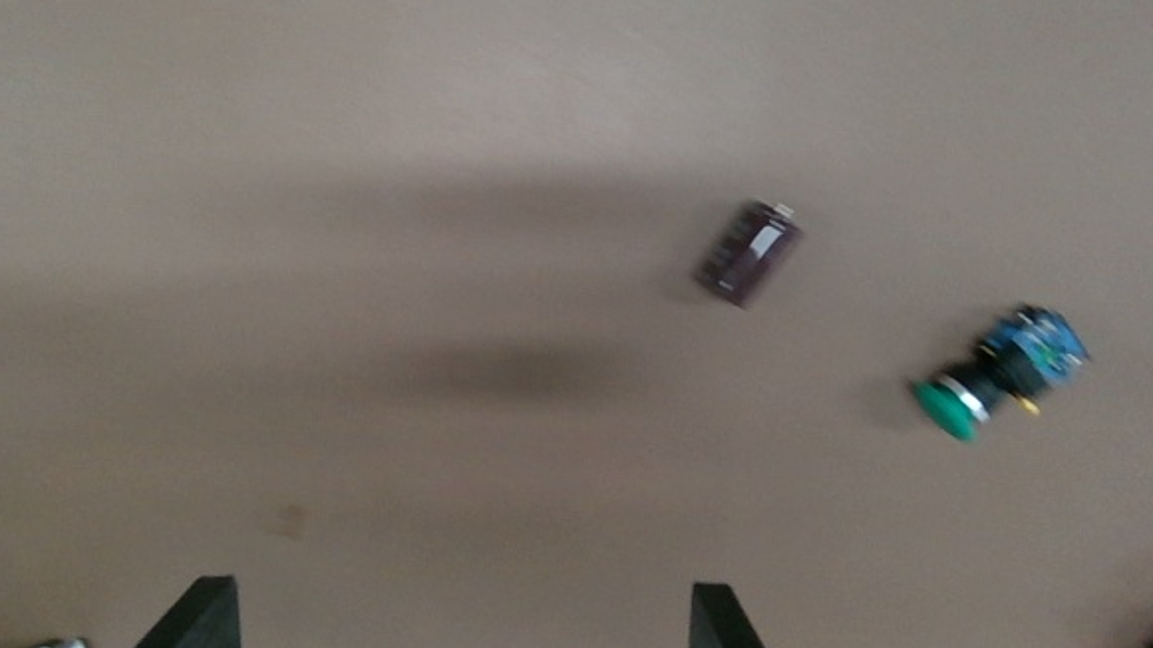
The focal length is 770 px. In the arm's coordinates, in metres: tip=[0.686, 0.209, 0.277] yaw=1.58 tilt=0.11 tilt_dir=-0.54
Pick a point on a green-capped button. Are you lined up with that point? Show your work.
Green-capped button: at (996, 372)
Going straight down, the gripper lands at: (525, 320)
Gap right in the picture ≈ 0.252 m
Gap up in the picture ≈ -0.023 m
Picture right, in the arm's axes = (cos(yaw), sin(yaw)) = (cos(1.58), sin(1.58)) = (-0.009, 1.000)
Picture up, in the arm's axes = (-sin(yaw), cos(yaw)) = (-1.000, -0.009)
Move = gap right · picture right + gap up · picture up = 0.252 · (-0.009, 1.000) + (-0.023) · (-1.000, -0.009) = (0.021, 0.252) m
Target = tip + move = (0.686, 0.209) + (0.021, 0.252) = (0.707, 0.461) m
Distance to move = √(0.021² + 0.252²) = 0.253 m
Lined up (within 0.02 m)? 0.253 ≥ 0.02, so no
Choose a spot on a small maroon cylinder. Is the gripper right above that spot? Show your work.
Small maroon cylinder: at (750, 251)
Going straight down, the gripper lands at: (525, 320)
Gap right in the picture ≈ 0.117 m
Gap up in the picture ≈ 0.042 m
Picture right, in the arm's axes = (cos(yaw), sin(yaw)) = (cos(1.58), sin(1.58)) = (-0.009, 1.000)
Picture up, in the arm's axes = (-sin(yaw), cos(yaw)) = (-1.000, -0.009)
Move = gap right · picture right + gap up · picture up = 0.117 · (-0.009, 1.000) + 0.042 · (-1.000, -0.009) = (-0.043, 0.117) m
Target = tip + move = (0.686, 0.209) + (-0.043, 0.117) = (0.643, 0.326) m
Distance to move = √((-0.043)² + 0.117²) = 0.125 m
Lined up (within 0.02 m)? 0.125 ≥ 0.02, so no
